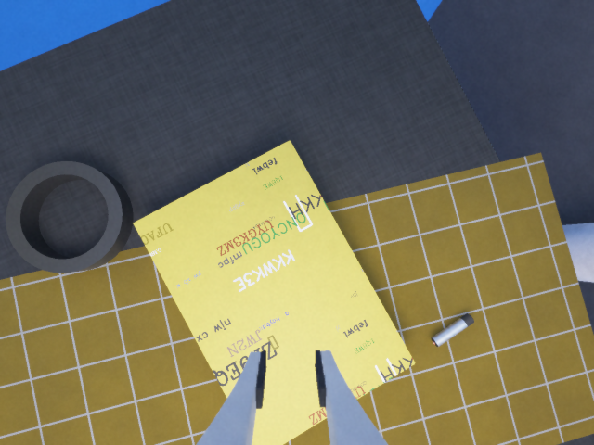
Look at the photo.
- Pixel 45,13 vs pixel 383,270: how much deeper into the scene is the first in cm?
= 80.0
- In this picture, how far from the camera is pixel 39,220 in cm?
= 33.3
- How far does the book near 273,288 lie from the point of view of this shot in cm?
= 30.5
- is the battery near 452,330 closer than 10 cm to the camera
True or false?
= false
